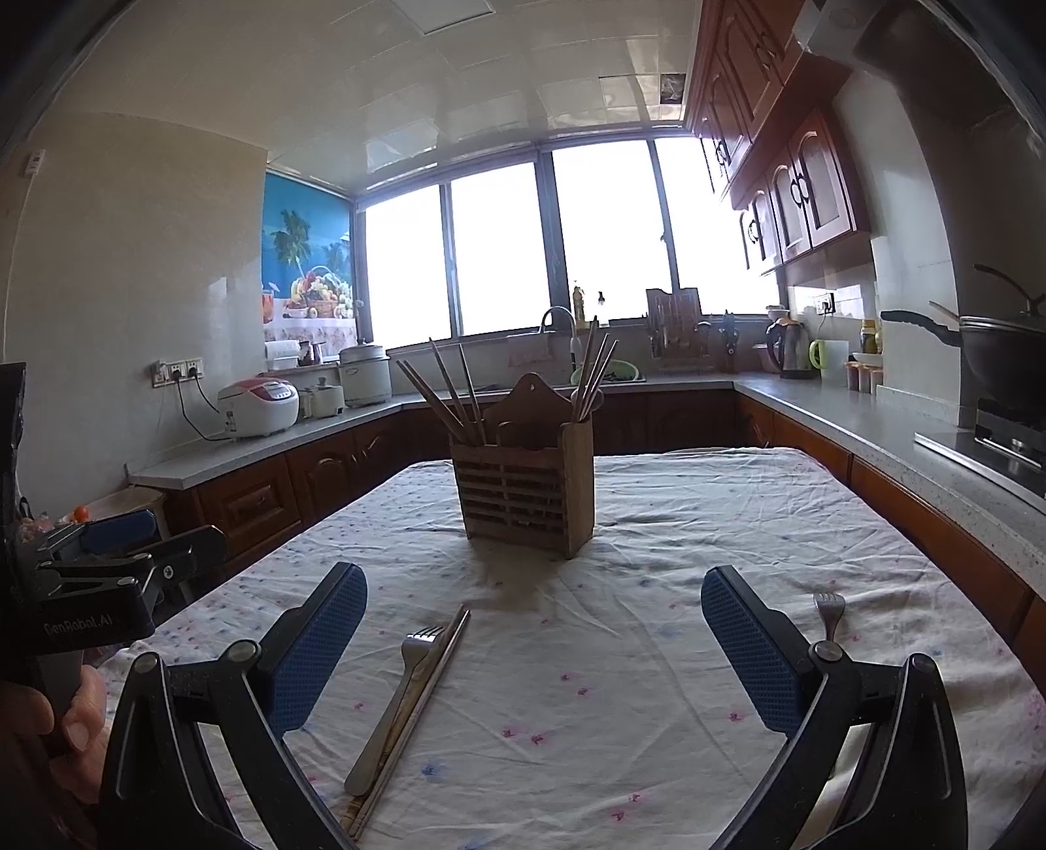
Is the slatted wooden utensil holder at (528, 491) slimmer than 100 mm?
No.
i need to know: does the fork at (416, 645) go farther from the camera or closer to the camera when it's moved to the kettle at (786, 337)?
farther
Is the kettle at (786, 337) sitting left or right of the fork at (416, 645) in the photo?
right
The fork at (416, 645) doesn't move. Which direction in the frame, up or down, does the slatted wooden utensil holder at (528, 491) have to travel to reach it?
down
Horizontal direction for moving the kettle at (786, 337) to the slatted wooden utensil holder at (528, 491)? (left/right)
left
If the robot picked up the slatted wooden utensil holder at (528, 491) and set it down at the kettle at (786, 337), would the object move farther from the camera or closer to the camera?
farther
